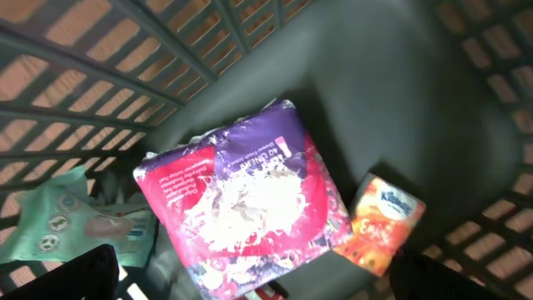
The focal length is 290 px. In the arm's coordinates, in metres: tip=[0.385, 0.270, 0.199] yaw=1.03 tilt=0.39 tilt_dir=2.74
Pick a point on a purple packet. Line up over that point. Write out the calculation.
Purple packet: pixel (250, 195)
Spot straight below the gripper: (260, 194)
Gap right in the image ≈ -0.007 m
Gap up in the image ≈ -0.001 m
Image right, in the arm's axes = (cos(yaw), sin(yaw)) = (cos(1.03), sin(1.03)) = (0.515, 0.857)
Image up, in the arm's axes = (-sin(yaw), cos(yaw)) = (-0.857, 0.515)
Move = gap right · image right + gap up · image up = -0.007 · (0.515, 0.857) + (-0.001) · (-0.857, 0.515) = (-0.003, -0.007) m
Target = tip + move = (0.385, 0.270) + (-0.003, -0.007) = (0.382, 0.263) m
Length of the move = √((-0.003)² + (-0.007)²) = 0.008 m
Already lined up (within 0.02 m)? 0.008 < 0.02, so yes
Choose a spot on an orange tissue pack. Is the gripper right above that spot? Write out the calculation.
Orange tissue pack: pixel (380, 224)
Spot straight below the gripper: (260, 194)
Gap right in the image ≈ 0.100 m
Gap up in the image ≈ -0.030 m
Image right, in the arm's axes = (cos(yaw), sin(yaw)) = (cos(1.03), sin(1.03)) = (0.515, 0.857)
Image up, in the arm's axes = (-sin(yaw), cos(yaw)) = (-0.857, 0.515)
Move = gap right · image right + gap up · image up = 0.100 · (0.515, 0.857) + (-0.030) · (-0.857, 0.515) = (0.077, 0.070) m
Target = tip + move = (0.385, 0.270) + (0.077, 0.070) = (0.462, 0.340) m
Length of the move = √(0.077² + 0.070²) = 0.104 m
Lined up (within 0.02 m)? 0.104 ≥ 0.02, so no
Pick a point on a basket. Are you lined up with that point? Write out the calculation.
Basket: pixel (427, 88)
Spot straight below the gripper: (260, 194)
Gap right in the image ≈ 0.141 m
Gap up in the image ≈ 0.084 m
Image right, in the arm's axes = (cos(yaw), sin(yaw)) = (cos(1.03), sin(1.03)) = (0.515, 0.857)
Image up, in the arm's axes = (-sin(yaw), cos(yaw)) = (-0.857, 0.515)
Move = gap right · image right + gap up · image up = 0.141 · (0.515, 0.857) + 0.084 · (-0.857, 0.515) = (0.001, 0.164) m
Target = tip + move = (0.385, 0.270) + (0.001, 0.164) = (0.386, 0.434) m
Length of the move = √(0.001² + 0.164²) = 0.164 m
Lined up (within 0.02 m)? 0.164 ≥ 0.02, so no
